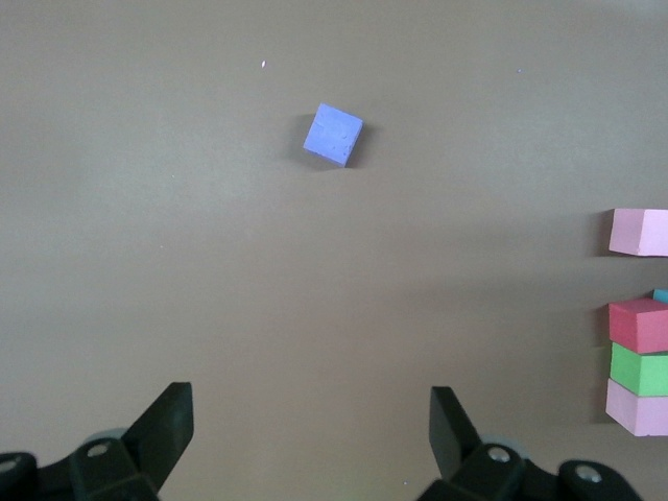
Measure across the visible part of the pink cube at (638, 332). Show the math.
Actual span ≈ 7.9 cm
Endpoints: (638, 300), (638, 352)
Apparent span = 352 - 300 = 52 px
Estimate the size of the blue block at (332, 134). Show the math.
Actual span ≈ 6.3 cm
Endpoints: (323, 157), (342, 112)
Apparent span = √((342 - 323)² + (157 - 112)²) = 49 px
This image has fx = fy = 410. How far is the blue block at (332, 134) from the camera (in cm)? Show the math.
Depth = focal length · actual span / apparent span = 410 · 6.3 / 49 = 52.7 cm
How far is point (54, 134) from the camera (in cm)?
58.6
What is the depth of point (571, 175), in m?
0.591
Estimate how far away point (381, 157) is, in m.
0.588
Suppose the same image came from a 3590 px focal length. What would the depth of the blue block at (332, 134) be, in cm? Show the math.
Depth = focal length · actual span / apparent span = 3590 · 6.3 / 49 = 461.6 cm
